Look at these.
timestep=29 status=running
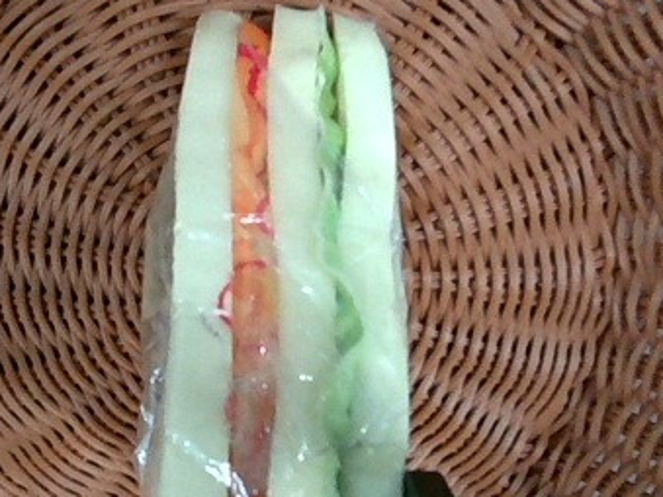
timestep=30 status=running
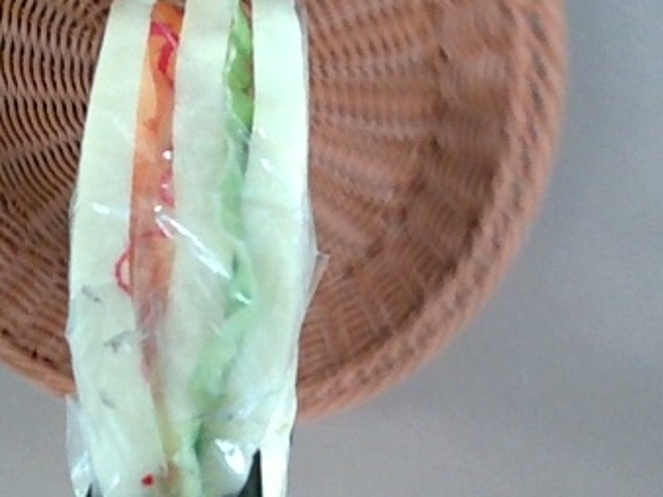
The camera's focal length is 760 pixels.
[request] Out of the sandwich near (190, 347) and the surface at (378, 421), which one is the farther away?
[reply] the surface at (378, 421)
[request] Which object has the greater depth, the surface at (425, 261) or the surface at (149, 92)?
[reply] the surface at (425, 261)
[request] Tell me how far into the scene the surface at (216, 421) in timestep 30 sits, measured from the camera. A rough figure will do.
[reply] 13cm
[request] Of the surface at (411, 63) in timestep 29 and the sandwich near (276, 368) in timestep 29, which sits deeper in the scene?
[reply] the surface at (411, 63) in timestep 29
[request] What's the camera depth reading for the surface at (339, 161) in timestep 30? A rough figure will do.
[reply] 32cm
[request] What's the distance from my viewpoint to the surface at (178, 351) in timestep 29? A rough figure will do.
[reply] 15cm
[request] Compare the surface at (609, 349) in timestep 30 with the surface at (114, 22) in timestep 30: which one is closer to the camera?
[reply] the surface at (114, 22) in timestep 30
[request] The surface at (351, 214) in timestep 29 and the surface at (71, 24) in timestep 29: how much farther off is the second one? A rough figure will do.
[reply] 4cm
